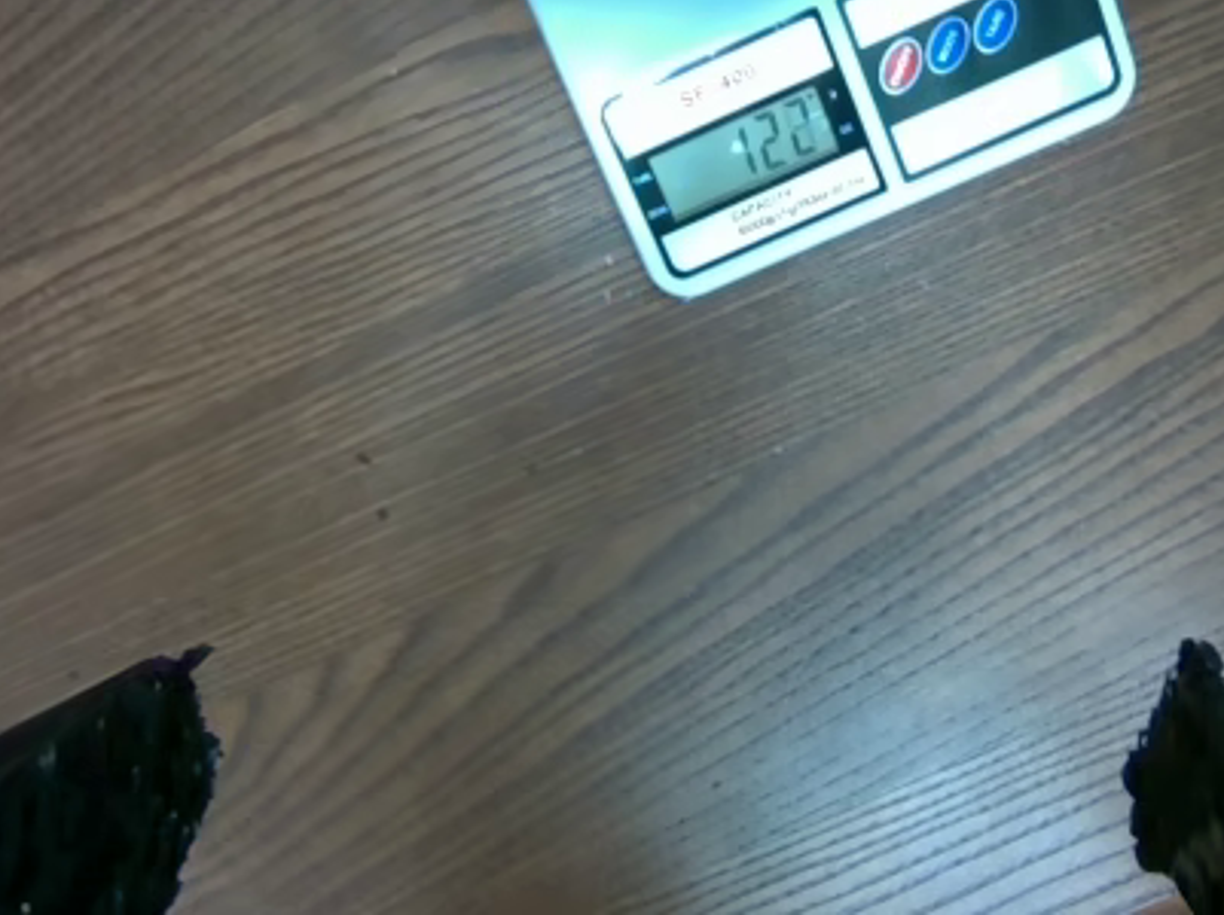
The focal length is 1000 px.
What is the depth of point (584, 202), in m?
0.309
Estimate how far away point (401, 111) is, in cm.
30.7
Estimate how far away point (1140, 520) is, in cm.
31.6
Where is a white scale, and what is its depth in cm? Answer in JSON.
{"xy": [828, 56], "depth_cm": 28.2}
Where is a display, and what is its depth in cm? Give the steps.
Pixel: (773, 138)
Opposite edges: (662, 188), (825, 118)
Span in pixels = √((825 − 662)² + (188 − 118)²) = 177 px
Physical span ≈ 5.1 cm
Depth = focal length × physical span / span in pixels = 1000 × 5.1 / 177 = 28.8 cm
